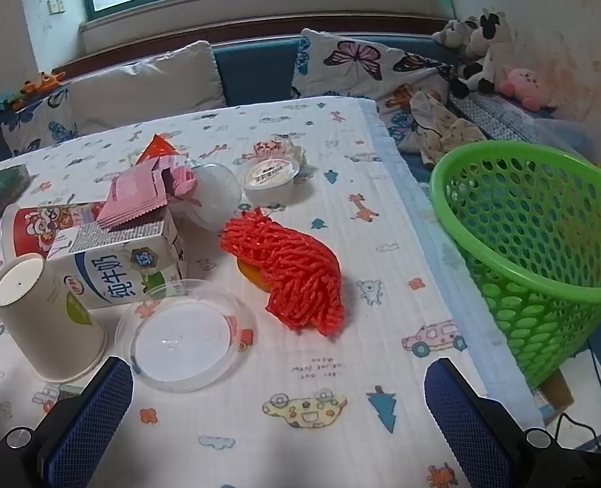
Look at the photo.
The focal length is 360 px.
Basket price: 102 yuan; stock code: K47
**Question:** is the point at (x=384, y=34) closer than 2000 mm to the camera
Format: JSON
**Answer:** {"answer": true}

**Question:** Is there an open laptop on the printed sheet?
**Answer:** No, there is no laptop on the sheet.

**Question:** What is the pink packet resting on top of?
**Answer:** Carton

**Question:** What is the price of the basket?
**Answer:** The basket costs 102 yuan.

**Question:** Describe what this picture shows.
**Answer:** A bed covered with a cartoon-print sheet holds a red stringy item and assorted food and drink packaging, with a green basket to the right and pillows and soft toys behind.

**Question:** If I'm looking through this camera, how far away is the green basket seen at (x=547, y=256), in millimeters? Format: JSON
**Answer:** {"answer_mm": 444}

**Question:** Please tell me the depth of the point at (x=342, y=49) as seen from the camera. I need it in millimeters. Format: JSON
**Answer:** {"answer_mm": 1186}

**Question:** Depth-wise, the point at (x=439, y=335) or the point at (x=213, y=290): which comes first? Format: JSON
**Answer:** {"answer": "point at (x=439, y=335)"}

